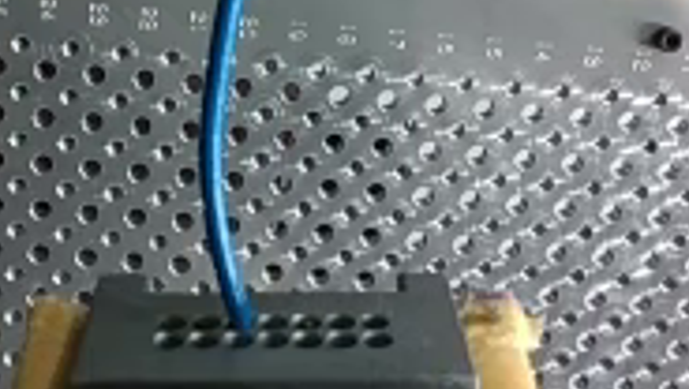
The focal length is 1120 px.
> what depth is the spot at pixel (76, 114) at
The range from the camera to the spot at pixel (76, 114) is 45.1 cm.
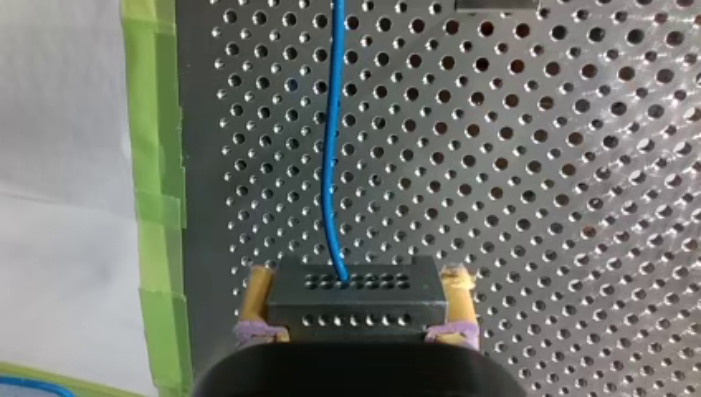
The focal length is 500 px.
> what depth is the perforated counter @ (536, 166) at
The range from the camera to the perforated counter @ (536, 166) is 31.4 cm.
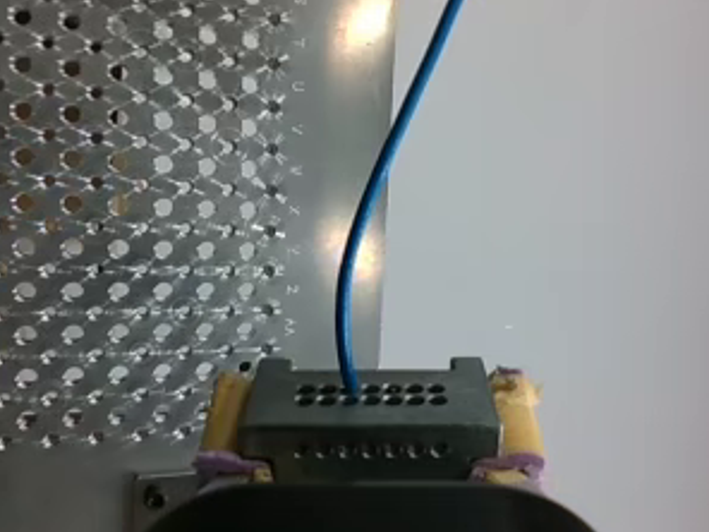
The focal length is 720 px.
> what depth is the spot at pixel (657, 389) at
The range from the camera to the spot at pixel (657, 389) is 119.2 cm.
